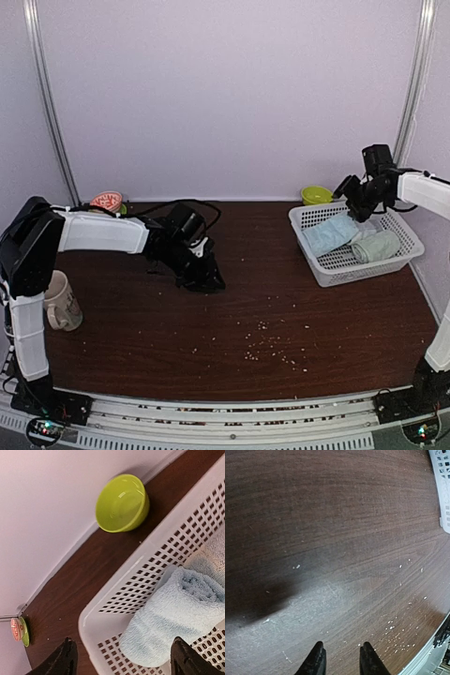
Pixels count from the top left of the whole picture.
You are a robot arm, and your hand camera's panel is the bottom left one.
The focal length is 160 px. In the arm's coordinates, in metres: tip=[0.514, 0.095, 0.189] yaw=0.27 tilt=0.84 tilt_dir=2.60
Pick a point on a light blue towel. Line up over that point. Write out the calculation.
Light blue towel: at (174, 623)
Going straight down, the gripper lands at: (172, 620)
Error right in the picture ≈ 0.001 m
Error up in the picture ≈ -0.005 m
Picture right, in the arm's axes = (cos(yaw), sin(yaw)) = (cos(0.27), sin(0.27)) = (0.964, 0.267)
Picture up, in the arm's axes = (-sin(yaw), cos(yaw)) = (-0.267, 0.964)
Move = error right × picture right + error up × picture up = 0.001 × (0.964, 0.267) + (-0.005) × (-0.267, 0.964) = (0.002, -0.005) m
Goal = tip + move = (0.514, 0.095) + (0.002, -0.005) = (0.516, 0.090) m
Distance to move = √(0.002² + (-0.005)²) = 0.005 m
Lined up before moving (within 0.02 m)? 0.005 < 0.02, so yes
